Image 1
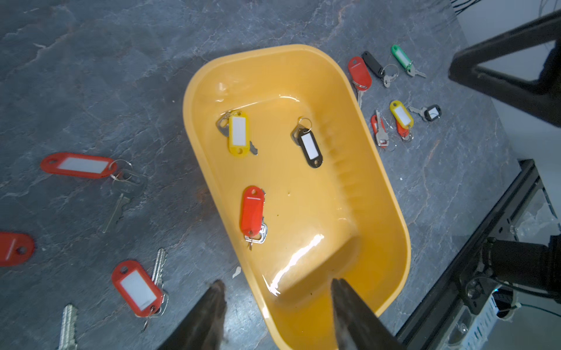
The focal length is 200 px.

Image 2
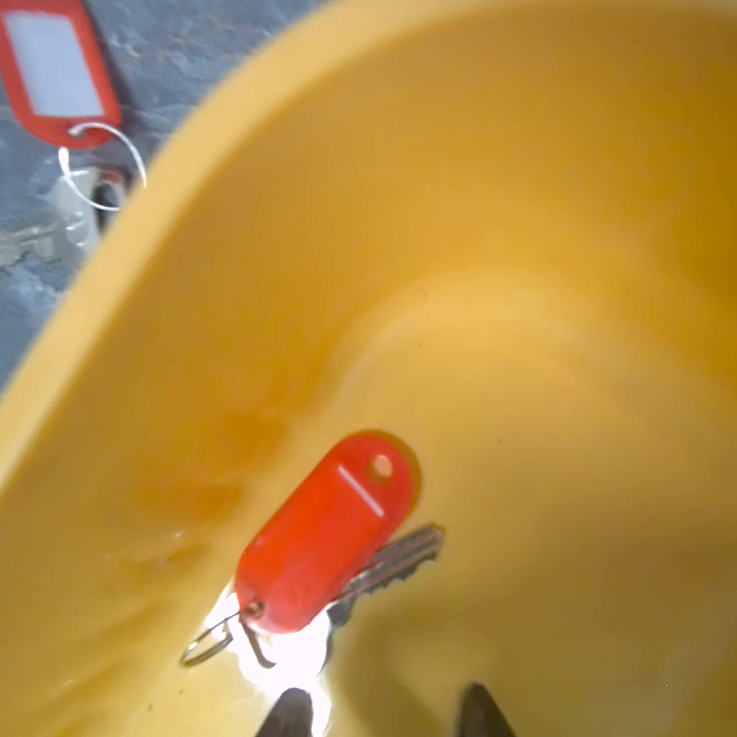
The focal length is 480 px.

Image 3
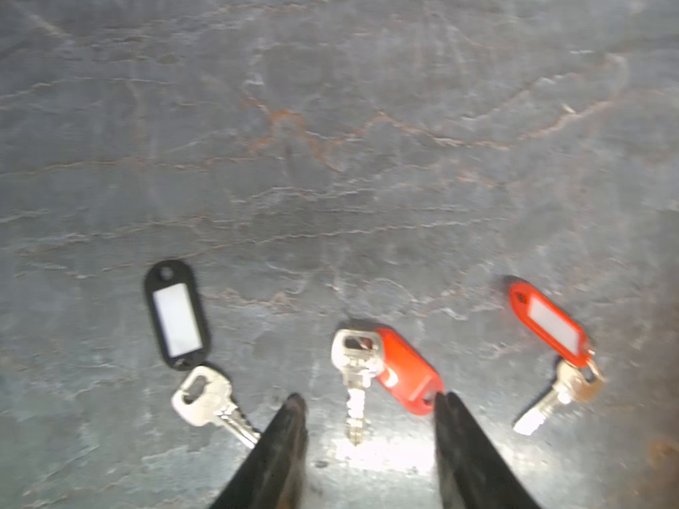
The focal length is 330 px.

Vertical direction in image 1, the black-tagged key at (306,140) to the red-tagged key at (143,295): down.
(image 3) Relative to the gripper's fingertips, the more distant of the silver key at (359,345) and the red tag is the red tag.
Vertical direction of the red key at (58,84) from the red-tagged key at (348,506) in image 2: up
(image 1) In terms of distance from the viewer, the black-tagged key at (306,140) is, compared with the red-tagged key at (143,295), farther.
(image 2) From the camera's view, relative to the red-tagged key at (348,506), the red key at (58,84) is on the left.
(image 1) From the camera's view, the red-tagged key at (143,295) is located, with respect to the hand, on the left.
